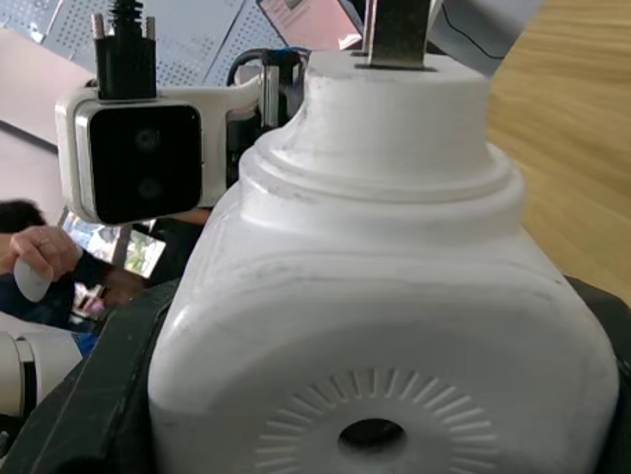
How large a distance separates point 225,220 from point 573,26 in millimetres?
569

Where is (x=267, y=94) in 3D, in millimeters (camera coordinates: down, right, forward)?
(-58, -20, 219)

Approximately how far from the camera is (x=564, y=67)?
51.6cm

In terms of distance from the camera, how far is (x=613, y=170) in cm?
40.9

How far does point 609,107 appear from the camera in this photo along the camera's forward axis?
1.447 ft

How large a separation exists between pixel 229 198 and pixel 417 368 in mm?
41

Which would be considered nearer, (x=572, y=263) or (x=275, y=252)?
(x=275, y=252)

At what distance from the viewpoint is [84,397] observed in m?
0.064

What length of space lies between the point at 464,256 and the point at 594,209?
1.305 feet

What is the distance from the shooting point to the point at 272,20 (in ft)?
3.640

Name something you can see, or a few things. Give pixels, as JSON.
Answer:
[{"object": "person", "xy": [29, 257]}]

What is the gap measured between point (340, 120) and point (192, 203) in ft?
0.474

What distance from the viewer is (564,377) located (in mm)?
62

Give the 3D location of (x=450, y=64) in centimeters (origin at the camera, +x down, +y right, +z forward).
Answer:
(-2.2, 1.8, 7.0)

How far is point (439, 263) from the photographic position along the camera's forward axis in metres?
0.061

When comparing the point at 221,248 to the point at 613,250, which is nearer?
the point at 221,248

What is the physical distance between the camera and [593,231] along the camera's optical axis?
1.316 ft
